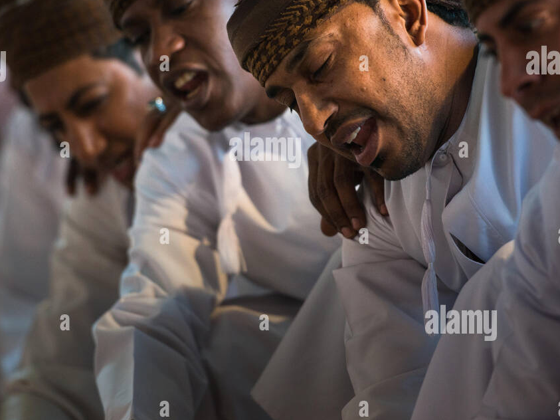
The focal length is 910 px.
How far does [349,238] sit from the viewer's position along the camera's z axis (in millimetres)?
1659

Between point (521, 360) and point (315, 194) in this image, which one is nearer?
point (521, 360)

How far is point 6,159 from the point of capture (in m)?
3.17

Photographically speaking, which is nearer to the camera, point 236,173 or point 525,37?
point 525,37

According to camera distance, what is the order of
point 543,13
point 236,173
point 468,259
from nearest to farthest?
point 543,13 → point 468,259 → point 236,173

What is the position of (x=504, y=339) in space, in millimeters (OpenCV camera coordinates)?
(324, 187, 1327)

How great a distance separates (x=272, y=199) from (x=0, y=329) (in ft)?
4.64

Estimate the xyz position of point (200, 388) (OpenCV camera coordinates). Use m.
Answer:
(-0.17, 0.38, 1.93)

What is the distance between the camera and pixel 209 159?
2050 mm

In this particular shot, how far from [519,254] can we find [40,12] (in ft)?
4.53

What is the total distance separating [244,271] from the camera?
6.74 feet

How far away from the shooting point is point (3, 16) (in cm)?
223

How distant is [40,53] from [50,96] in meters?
0.10

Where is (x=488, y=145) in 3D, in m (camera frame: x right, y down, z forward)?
(0.33, -0.10, 1.46)

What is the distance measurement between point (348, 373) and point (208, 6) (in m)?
0.76

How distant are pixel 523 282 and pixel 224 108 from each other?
2.47 feet

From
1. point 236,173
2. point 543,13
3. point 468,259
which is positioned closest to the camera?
point 543,13

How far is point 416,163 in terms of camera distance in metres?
1.44

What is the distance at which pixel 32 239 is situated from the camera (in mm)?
2974

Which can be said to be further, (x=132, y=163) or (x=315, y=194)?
(x=132, y=163)

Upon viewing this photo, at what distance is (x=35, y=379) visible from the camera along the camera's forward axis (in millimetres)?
2296

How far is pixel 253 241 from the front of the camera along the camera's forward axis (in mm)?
2020

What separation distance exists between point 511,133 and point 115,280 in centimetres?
127
